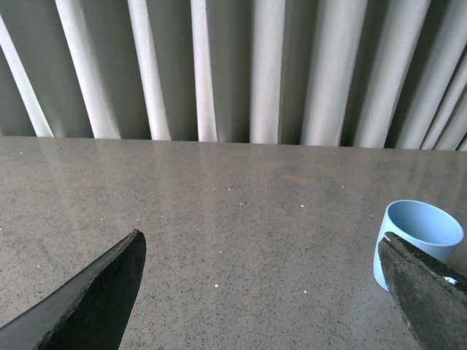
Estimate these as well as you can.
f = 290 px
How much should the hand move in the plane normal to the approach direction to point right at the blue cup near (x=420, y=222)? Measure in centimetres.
Aligning the claw with the blue cup near (x=420, y=222) in the tool frame takes 22.7 cm right and 15.9 cm down.
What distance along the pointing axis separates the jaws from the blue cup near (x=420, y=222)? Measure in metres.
Around 0.208 m forward.
